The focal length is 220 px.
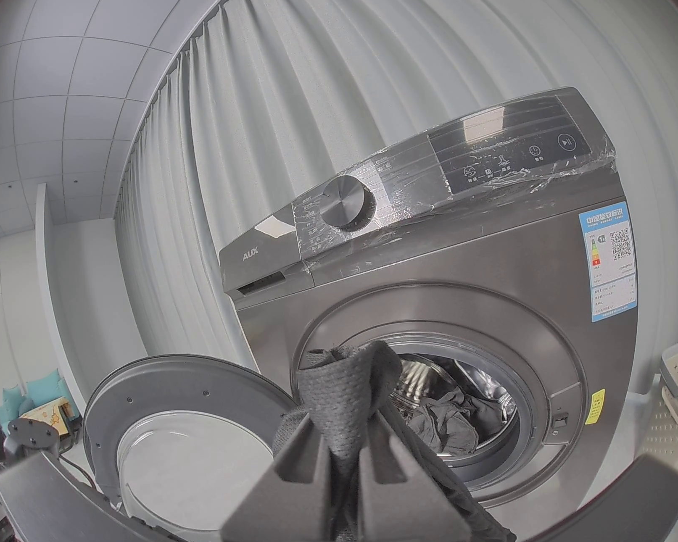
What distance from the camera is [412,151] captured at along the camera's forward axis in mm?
211

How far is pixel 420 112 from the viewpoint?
574 mm

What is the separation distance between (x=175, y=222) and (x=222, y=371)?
4.860ft

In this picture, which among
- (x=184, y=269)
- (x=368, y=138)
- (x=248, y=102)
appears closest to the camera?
(x=368, y=138)

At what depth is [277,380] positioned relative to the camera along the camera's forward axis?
15.22 inches

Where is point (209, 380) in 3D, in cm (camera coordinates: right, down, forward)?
(-20.0, 16.6, 28.1)

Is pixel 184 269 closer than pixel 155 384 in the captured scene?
No

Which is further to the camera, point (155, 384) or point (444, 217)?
point (155, 384)

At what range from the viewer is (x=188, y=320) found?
1.45 m

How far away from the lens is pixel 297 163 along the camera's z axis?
799 mm

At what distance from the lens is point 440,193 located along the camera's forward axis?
0.642 feet

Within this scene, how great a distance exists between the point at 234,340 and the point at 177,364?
0.92 meters

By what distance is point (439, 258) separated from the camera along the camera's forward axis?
0.21m

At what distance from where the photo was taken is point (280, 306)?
1.106ft

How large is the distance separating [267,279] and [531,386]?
397 millimetres

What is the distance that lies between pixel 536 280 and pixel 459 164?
0.449ft

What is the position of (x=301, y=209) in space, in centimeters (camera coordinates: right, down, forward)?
(-5.1, -8.4, 29.0)

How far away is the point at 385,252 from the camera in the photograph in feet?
0.78

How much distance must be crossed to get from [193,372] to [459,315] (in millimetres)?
374

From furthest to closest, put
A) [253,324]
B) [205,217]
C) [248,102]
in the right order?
[205,217] → [248,102] → [253,324]

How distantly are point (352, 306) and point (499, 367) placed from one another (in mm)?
196

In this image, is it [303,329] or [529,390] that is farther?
[303,329]

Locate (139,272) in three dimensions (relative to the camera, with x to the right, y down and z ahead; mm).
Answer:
(-2472, -19, 2122)
